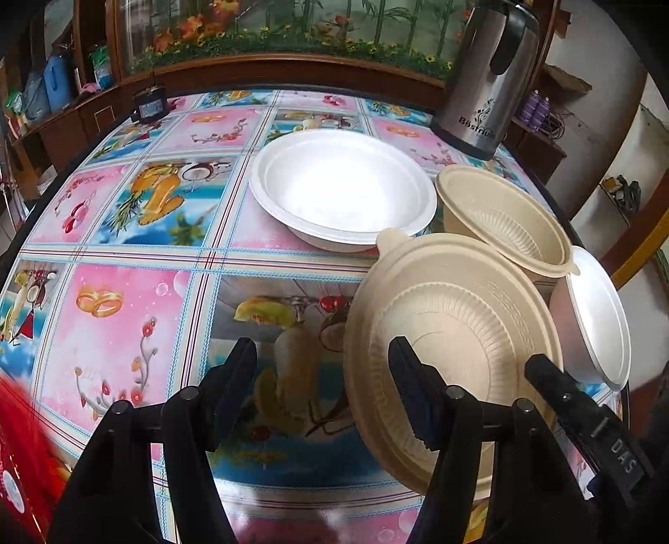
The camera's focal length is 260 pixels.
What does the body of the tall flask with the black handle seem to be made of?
It seems to be made of brushed stainless steel.
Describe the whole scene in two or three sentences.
A table covered with a shiny patchwork-patterned cloth holds white and beige dishes, along with a tall metal flask near the far edge. Black gripper fingers reach in from the bottom of the view. Behind the table are a wooden-framed panel with plants and flowers, and some shelves with household items.
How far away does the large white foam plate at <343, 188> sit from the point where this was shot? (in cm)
20.2 cm.
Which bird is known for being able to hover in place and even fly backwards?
The hummingbird
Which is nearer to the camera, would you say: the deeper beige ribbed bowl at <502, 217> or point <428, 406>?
Point <428, 406>.
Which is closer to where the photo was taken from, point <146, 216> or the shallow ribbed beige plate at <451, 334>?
The shallow ribbed beige plate at <451, 334>.
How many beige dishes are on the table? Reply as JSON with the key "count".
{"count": 2}
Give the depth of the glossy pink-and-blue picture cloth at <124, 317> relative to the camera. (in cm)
13.3 cm.
